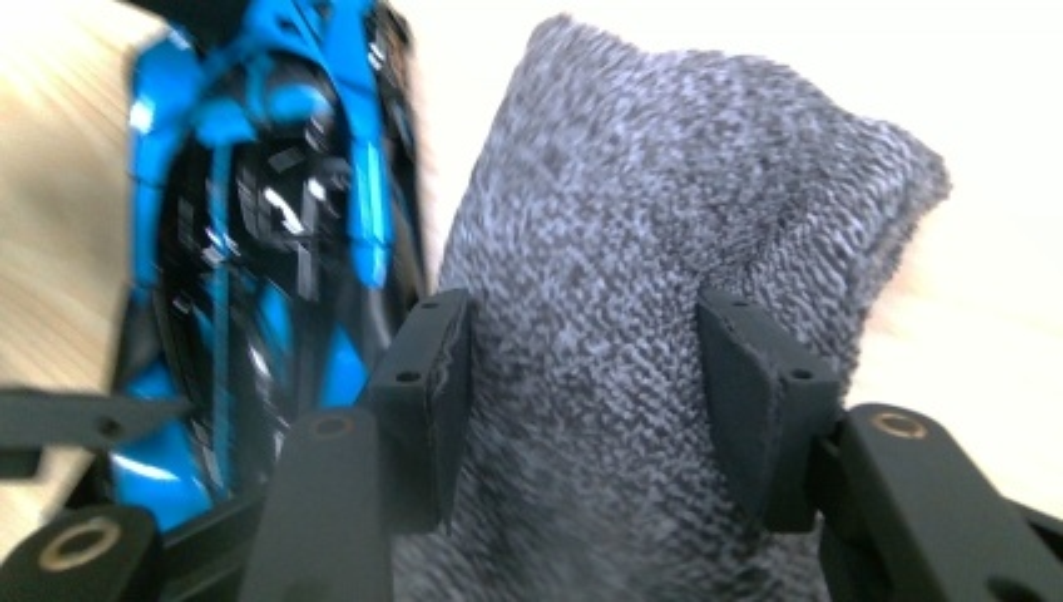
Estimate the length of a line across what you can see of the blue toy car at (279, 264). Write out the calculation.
Actual size ≈ 6.4 cm
Opposite edges: (135, 254), (422, 275)
Size in the image = √((422 − 135)² + (275 − 254)²) = 288 px
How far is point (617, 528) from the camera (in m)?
0.088
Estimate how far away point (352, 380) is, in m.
0.105
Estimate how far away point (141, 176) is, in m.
0.125
